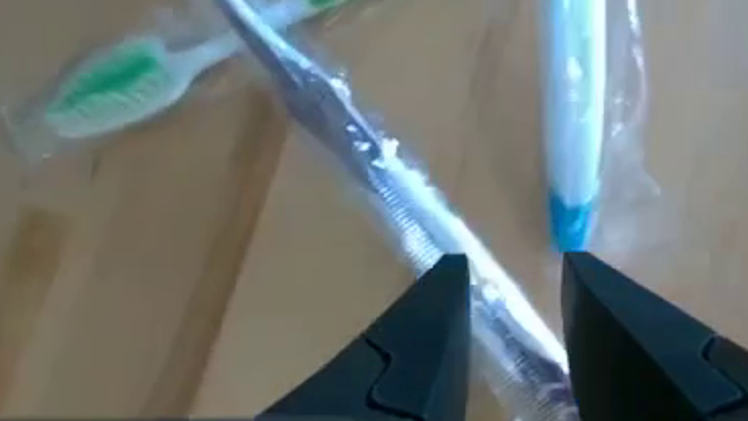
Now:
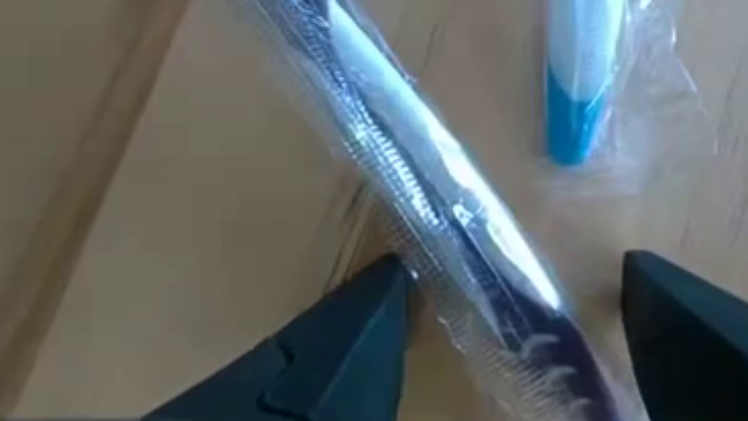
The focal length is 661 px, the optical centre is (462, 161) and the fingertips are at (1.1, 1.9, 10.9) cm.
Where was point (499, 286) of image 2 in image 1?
[520, 348]
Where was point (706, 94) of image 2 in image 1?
[670, 194]
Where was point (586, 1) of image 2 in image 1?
[572, 131]
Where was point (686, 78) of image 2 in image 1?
[653, 186]
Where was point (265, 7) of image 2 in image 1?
[338, 156]
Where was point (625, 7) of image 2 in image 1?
[602, 134]
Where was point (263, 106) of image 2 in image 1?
[341, 225]
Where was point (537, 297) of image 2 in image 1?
[547, 356]
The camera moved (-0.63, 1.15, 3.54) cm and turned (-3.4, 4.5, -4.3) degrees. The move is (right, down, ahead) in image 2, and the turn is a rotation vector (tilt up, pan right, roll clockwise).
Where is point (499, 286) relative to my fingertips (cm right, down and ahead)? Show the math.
In image 1: (520, 348)
Lens distortion: small
Without the rotation = (520, 348) rotated by (3.4, -4.5, 4.3) degrees = (455, 308)
Parallax in x = 455 - 499 = -44 px
Pixels from centre = 455 - 462 = -7 px
Depth = (focal length * move right - pixels from centre * move ahead) / parallax = (661 * (-0.63) - (-7) * 3.54) / (-44) = (-416.43 - (-24.78)) / (-44) = -391.65 / (-44) = 8.9 cm
Right of the camera = (x - centre x) * depth / focal length = (499 - 462) * 8.9 / 661 = 0.5 cm
Down from the camera = (y - centre y) * depth / focal length = (286 - 161) * 8.9 / 661 = 1.7 cm
From the fingertips = (right, down, depth) - fingertips = (0.5, 1.7, 8.9) - (1.1, 1.9, 10.9) = (-0.6, -0.2, -2.0) cm
Between the fingers? yes
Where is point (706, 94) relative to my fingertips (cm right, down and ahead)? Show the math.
In image 1: (670, 194)
Lens distortion: small
Without the rotation = (670, 194) rotated by (3.4, -4.5, 4.3) degrees = (612, 168)
Parallax in x = 612 - 706 = -94 px
Pixels from centre = 612 - 462 = 150 px
Depth = (focal length * move right - pixels from centre * move ahead) / parallax = (661 * (-0.63) - 150 * 3.54) / (-94) = (-416.43 - 531) / (-94) = -947.43 / (-94) = 10.1 cm
Right of the camera = (x - centre x) * depth / focal length = (706 - 462) * 10.1 / 661 = 3.7 cm
Down from the camera = (y - centre y) * depth / focal length = (94 - 161) * 10.1 / 661 = -1.0 cm
From the fingertips = (right, down, depth) - fingertips = (3.7, -1.0, 10.1) - (1.1, 1.9, 10.9) = (2.6, -2.9, -0.8) cm
Between the fingers? no
